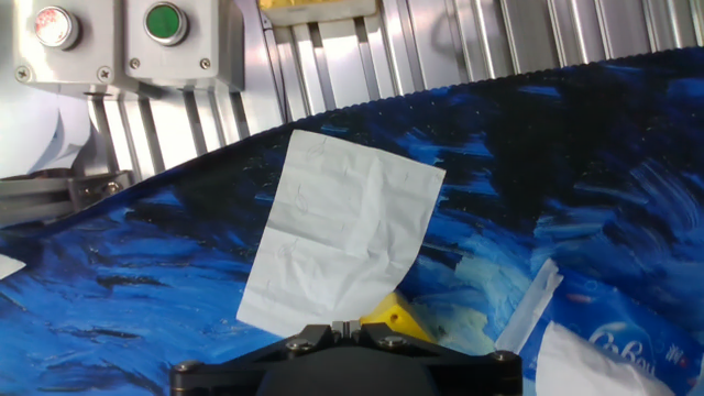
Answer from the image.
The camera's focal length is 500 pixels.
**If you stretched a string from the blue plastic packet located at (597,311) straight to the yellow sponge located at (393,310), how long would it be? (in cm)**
16.4 cm

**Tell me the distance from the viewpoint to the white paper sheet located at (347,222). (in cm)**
43.2 cm

